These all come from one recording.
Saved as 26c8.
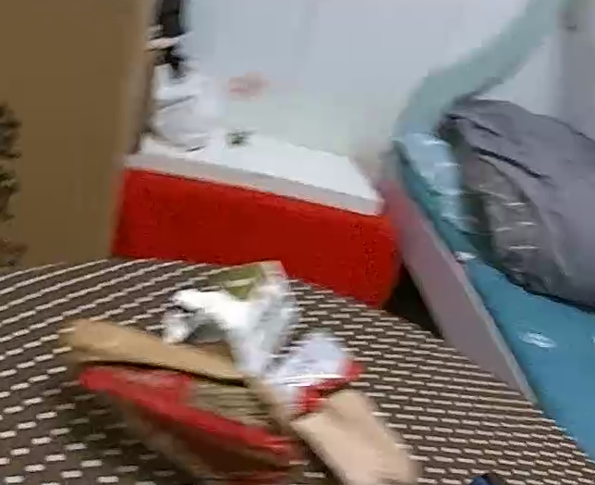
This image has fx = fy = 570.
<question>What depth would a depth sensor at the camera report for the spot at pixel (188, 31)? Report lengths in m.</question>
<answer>about 1.50 metres</answer>
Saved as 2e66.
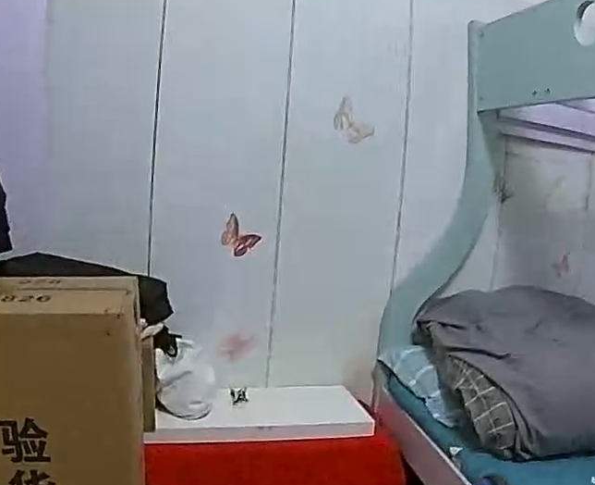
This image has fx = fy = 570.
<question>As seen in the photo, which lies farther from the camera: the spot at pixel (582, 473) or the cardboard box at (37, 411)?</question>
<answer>the spot at pixel (582, 473)</answer>
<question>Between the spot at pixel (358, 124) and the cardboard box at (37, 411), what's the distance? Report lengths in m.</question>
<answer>about 1.29 metres</answer>
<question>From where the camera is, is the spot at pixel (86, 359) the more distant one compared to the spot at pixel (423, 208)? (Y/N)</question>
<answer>N</answer>
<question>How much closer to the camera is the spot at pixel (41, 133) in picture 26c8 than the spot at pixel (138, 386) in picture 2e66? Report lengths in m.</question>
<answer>0.29 metres</answer>
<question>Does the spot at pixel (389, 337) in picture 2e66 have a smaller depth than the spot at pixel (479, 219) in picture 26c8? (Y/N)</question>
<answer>N</answer>
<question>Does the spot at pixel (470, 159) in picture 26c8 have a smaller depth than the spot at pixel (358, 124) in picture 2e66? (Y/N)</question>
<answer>Y</answer>
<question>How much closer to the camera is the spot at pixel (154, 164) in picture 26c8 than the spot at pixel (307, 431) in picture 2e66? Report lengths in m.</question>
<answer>0.22 metres</answer>
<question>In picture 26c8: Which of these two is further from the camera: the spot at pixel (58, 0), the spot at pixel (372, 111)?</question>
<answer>the spot at pixel (372, 111)</answer>
